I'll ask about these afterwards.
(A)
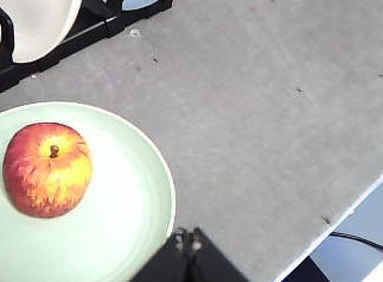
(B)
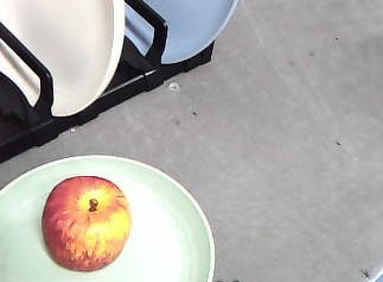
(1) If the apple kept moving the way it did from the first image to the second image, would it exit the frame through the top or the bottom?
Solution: The bottom
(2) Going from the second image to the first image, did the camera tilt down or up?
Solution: Down
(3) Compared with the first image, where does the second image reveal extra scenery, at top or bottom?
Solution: Top
